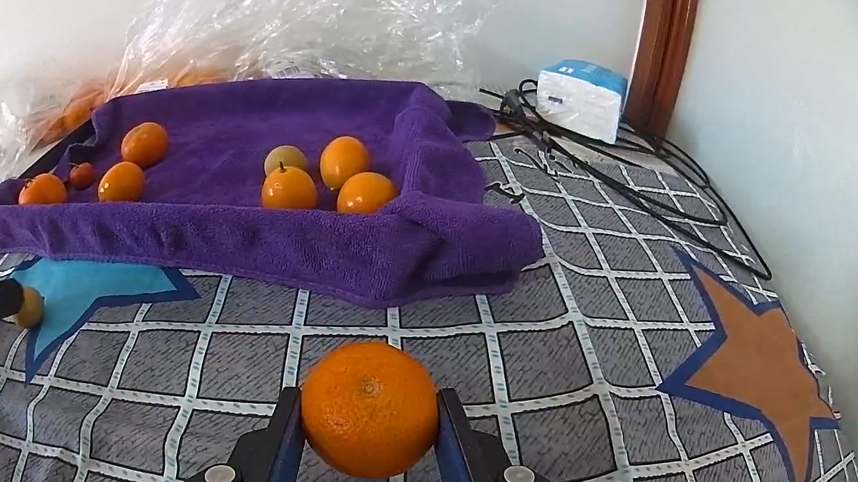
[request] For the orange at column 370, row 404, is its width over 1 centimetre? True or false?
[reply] True.
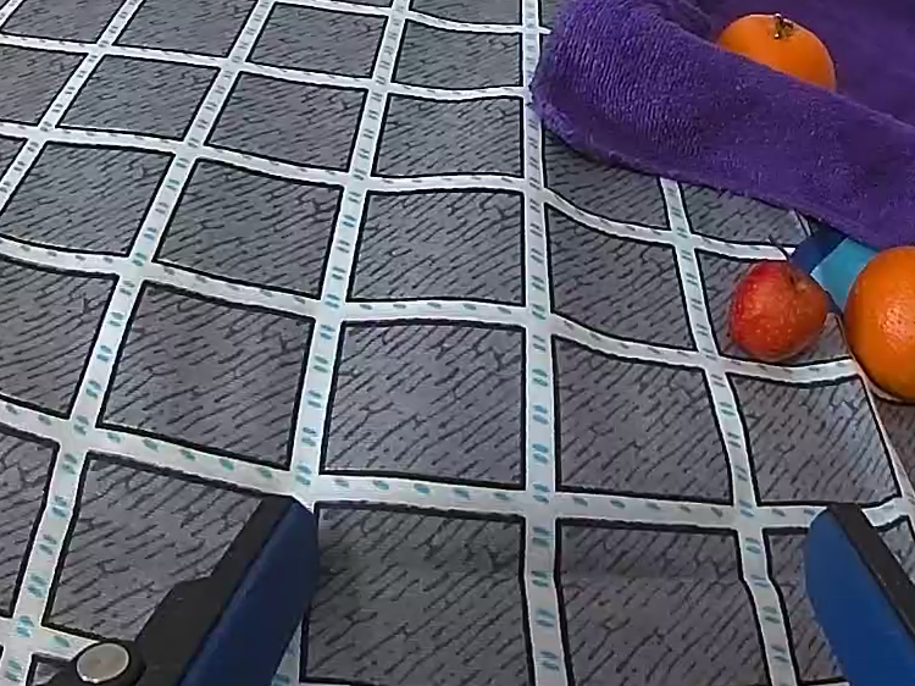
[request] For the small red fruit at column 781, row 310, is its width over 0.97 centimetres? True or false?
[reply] True.
